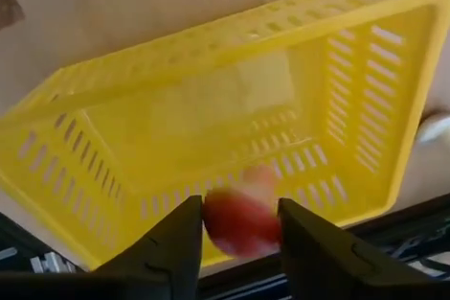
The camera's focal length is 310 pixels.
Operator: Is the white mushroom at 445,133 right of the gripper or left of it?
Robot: right
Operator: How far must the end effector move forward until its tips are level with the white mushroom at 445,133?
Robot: approx. 9.0 cm
